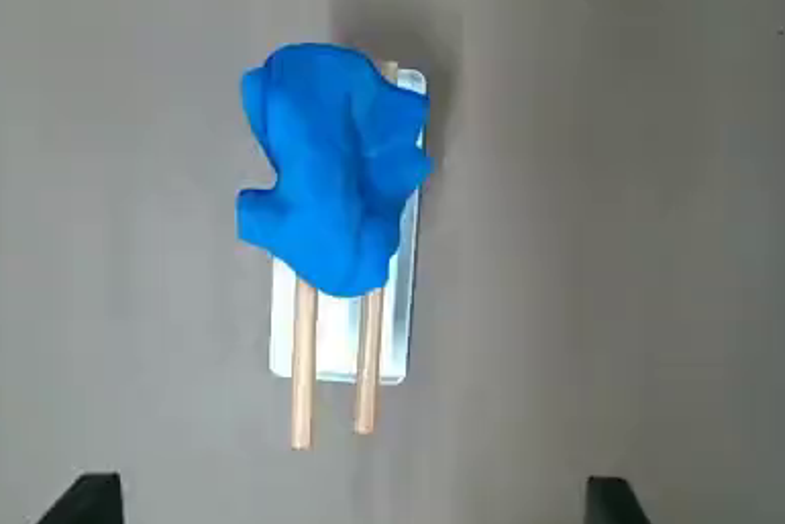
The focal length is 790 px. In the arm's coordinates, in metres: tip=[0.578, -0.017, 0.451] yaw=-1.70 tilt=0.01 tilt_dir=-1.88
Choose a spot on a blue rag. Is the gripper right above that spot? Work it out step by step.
Blue rag: at (337, 129)
Spot straight below the gripper: (389, 257)
Offset right in the picture ≈ -0.028 m
Offset up in the picture ≈ 0.071 m
Picture right, in the arm's axes = (cos(yaw), sin(yaw)) = (cos(-1.70), sin(-1.70)) = (-0.129, -0.992)
Picture up, in the arm's axes = (-sin(yaw), cos(yaw)) = (0.992, -0.129)
Move = offset right × picture right + offset up × picture up = -0.028 × (-0.129, -0.992) + 0.071 × (0.992, -0.129) = (0.074, 0.019) m
Target = tip + move = (0.578, -0.017) + (0.074, 0.019) = (0.652, 0.002) m
Distance to move = √(0.074² + 0.019²) = 0.076 m
Lined up (within 0.02 m)? 0.076 ≥ 0.02, so no
